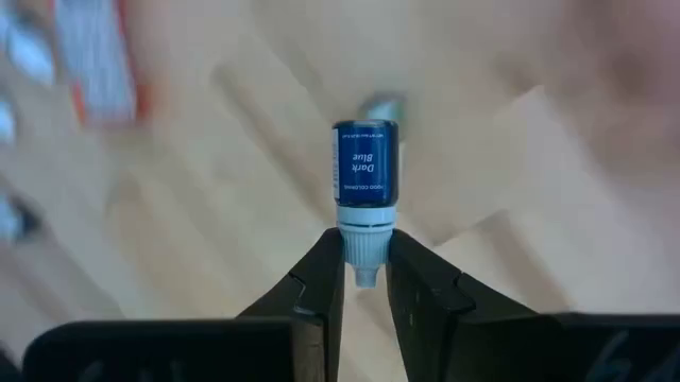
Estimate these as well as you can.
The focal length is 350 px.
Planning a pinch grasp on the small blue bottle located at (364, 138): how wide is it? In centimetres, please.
1.6 centimetres.
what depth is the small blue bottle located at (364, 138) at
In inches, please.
3.7 inches.
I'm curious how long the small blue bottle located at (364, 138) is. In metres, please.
0.048 metres.
